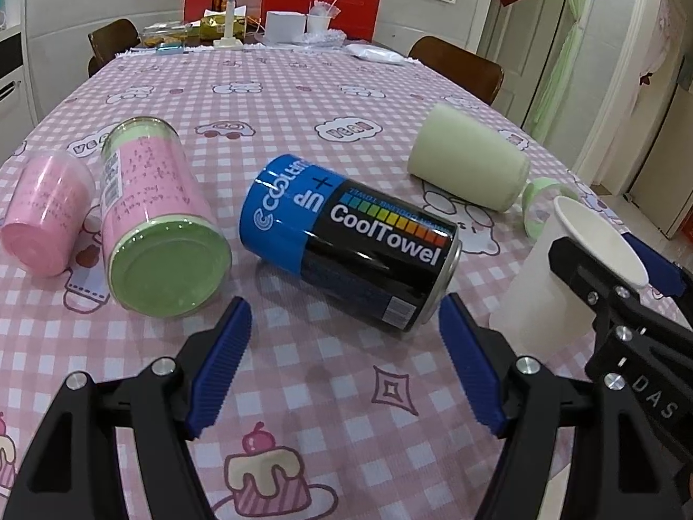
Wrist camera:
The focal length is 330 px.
Please, the length of the black-and-blue cooltowel can at (349, 241)? I need it in centimetres. Number only.
11.3
To pick up the black-and-blue cooltowel can at (349, 241), how wide is it across? I need it in centimetres. Number only.
5.8
Depth of the black-and-blue cooltowel can at (349, 241) from the viewer? I need it in centimetres. Number only.
15.4
